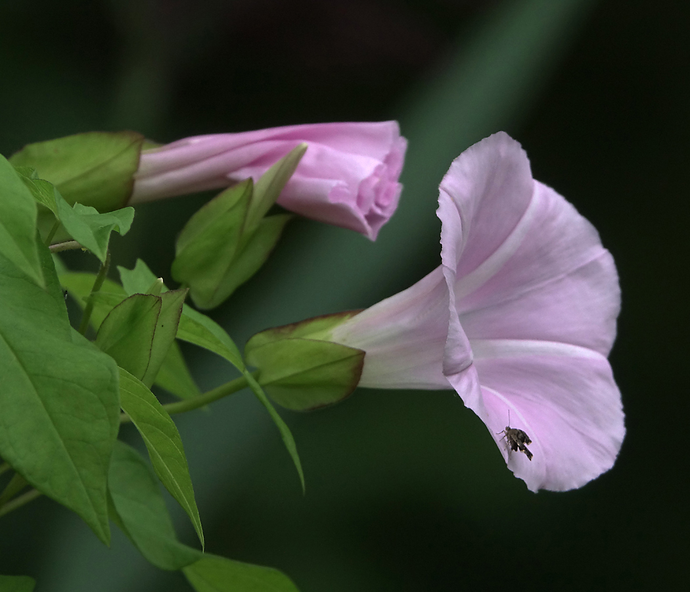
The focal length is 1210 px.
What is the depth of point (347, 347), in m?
0.196
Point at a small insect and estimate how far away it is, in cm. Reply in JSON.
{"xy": [516, 439], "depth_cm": 18.5}
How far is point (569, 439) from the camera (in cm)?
19.9
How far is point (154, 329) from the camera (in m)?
0.167
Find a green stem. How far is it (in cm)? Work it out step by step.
Pixel: (200, 398)
Edges: (120, 422), (246, 383)
Size in pixels = √((246 - 120)² + (422 - 383)²) = 132 px
Physical size ≈ 2.1 cm
Depth = focal length · physical size / size in pixels = 1210 · 2.1 / 132 = 19.2 cm
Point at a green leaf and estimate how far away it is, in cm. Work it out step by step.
Pixel: (231, 353)
Edges: (184, 306), (303, 490)
Size in pixels = √((303 - 184)² + (490 - 306)²) = 219 px
Physical size ≈ 3.2 cm
Depth = focal length · physical size / size in pixels = 1210 · 3.2 / 219 = 17.7 cm
